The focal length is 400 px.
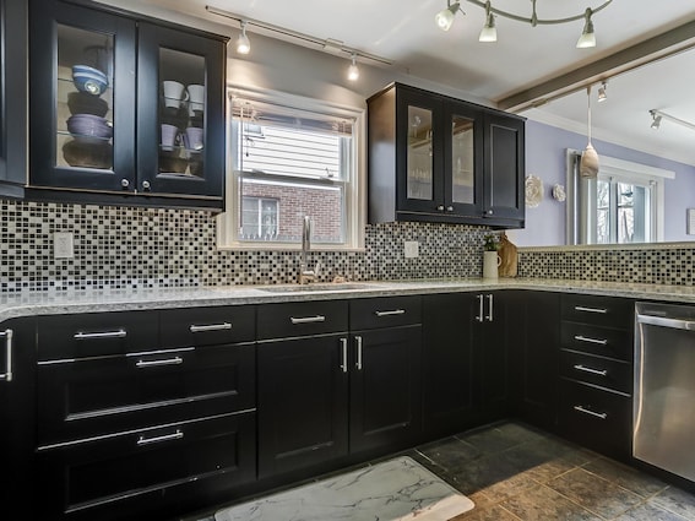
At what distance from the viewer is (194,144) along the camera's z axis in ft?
6.72

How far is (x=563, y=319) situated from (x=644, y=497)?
0.93 m

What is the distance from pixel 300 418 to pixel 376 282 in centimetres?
117

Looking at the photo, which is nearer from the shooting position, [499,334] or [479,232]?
[499,334]

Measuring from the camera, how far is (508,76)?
10.2 feet

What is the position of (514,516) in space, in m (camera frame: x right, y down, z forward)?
(0.72, 1.10, 1.70)

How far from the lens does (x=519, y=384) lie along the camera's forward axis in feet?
8.67

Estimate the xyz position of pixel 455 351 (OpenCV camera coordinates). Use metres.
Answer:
(0.66, 0.56, 2.43)

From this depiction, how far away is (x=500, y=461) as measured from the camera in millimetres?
2177

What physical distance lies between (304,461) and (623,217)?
4635 millimetres

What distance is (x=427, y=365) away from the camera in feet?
7.62

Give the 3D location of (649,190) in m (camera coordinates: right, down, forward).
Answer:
(3.80, -0.88, 4.98)

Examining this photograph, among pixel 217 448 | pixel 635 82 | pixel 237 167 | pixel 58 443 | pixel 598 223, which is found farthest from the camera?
pixel 598 223

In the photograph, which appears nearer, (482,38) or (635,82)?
(482,38)

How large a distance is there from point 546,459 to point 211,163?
7.93ft

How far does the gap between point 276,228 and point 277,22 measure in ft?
4.06

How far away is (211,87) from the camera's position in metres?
2.06

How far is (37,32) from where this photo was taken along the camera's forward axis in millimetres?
1712

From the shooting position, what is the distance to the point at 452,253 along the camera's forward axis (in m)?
3.34

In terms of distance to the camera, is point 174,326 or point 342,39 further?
point 342,39

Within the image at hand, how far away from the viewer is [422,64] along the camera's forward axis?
2.92 metres

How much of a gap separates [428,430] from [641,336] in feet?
4.07

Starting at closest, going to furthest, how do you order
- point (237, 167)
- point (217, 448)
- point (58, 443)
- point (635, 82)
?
point (58, 443), point (217, 448), point (237, 167), point (635, 82)
